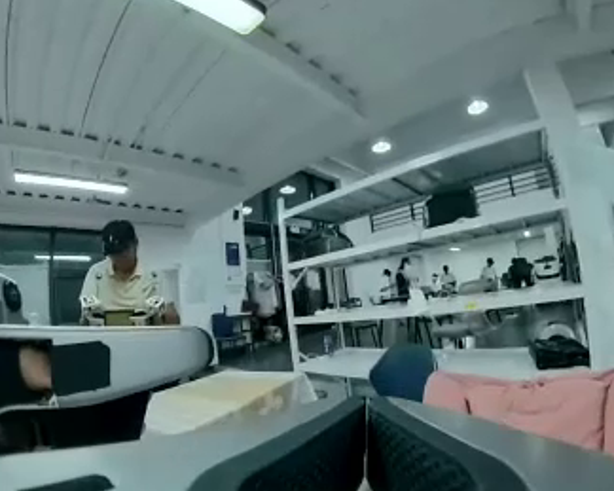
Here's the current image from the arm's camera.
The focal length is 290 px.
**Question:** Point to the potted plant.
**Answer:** I can't spot any potted plant.

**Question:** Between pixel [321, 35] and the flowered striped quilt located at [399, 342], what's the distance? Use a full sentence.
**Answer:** I don't see the flowered striped quilt anywhere in the frame.

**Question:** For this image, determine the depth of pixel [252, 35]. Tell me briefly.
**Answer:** Along the camera's viewing axis, pixel [252, 35] is 160 centimeters out.

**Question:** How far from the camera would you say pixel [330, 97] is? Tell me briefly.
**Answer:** The camera is separated from pixel [330, 97] by 212 centimeters.

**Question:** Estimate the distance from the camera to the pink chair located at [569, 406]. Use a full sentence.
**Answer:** The distance from the camera to the pink chair located at [569, 406] is 44 centimeters.

